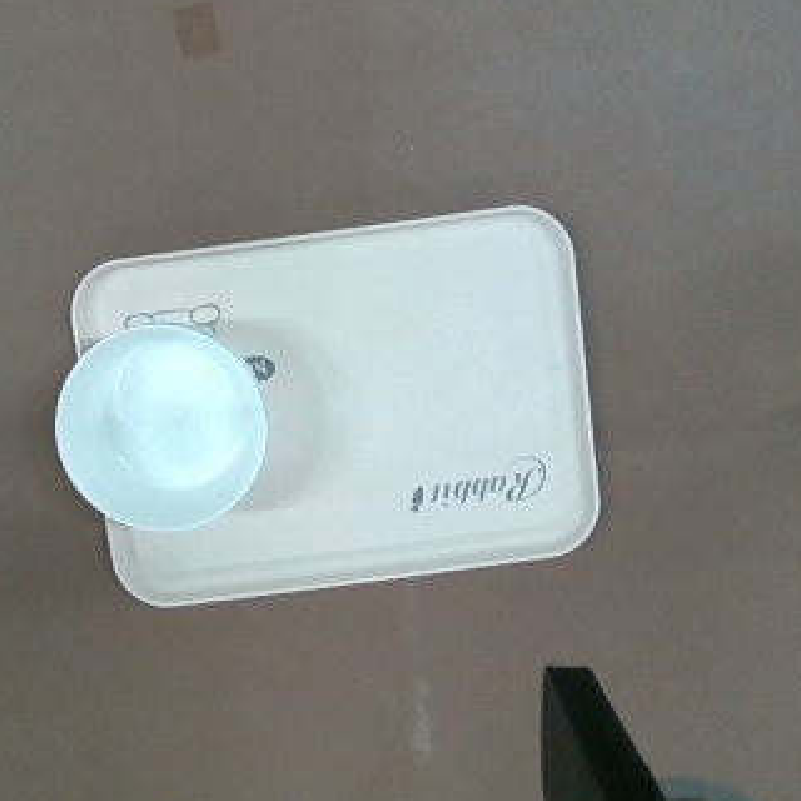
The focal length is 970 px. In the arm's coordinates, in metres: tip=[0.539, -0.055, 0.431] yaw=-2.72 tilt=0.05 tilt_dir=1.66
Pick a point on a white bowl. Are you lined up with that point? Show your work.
White bowl: pixel (158, 409)
Going straight down, the gripper lands at: (316, 326)
Offset right in the image ≈ -0.095 m
Offset up in the image ≈ -0.046 m
Image right, in the arm's axes = (cos(yaw), sin(yaw)) = (cos(-2.72), sin(-2.72)) = (-0.912, -0.409)
Image up, in the arm's axes = (-sin(yaw), cos(yaw)) = (0.409, -0.912)
Move = offset right × image right + offset up × image up = -0.095 × (-0.912, -0.409) + (-0.046) × (0.409, -0.912) = (0.068, 0.081) m
Target = tip + move = (0.539, -0.055) + (0.068, 0.081) = (0.607, 0.026) m
Distance to move = √(0.068² + 0.081²) = 0.106 m
Lined up (within 0.02 m)? 0.106 ≥ 0.02, so no
